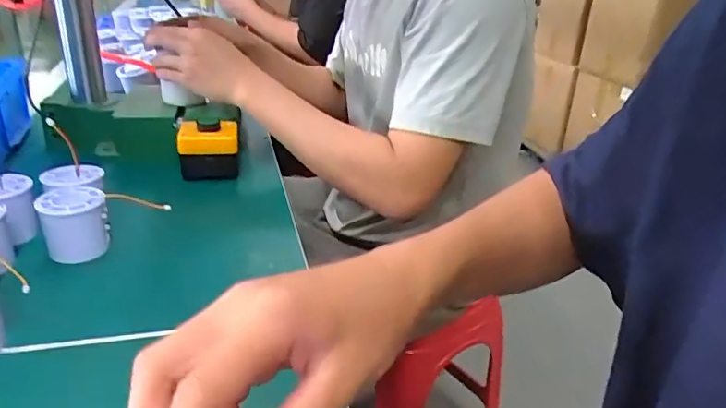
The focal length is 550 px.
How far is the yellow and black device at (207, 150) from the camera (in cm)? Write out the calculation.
Edges: (176, 147), (240, 147)
True span ≈ 8.1 cm
Apparent span = 240 − 176 = 64 px
Distance from the camera = focal length × true span ÷ apparent span = 550 × 8.1 ÷ 64 = 69.6 cm
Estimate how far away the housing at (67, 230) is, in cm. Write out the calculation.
Edges: (71, 186), (71, 264)
True span ≈ 7.2 cm
Apparent span = 264 − 186 = 78 px
Distance from the camera = focal length × true span ÷ apparent span = 550 × 7.2 ÷ 78 = 50.8 cm
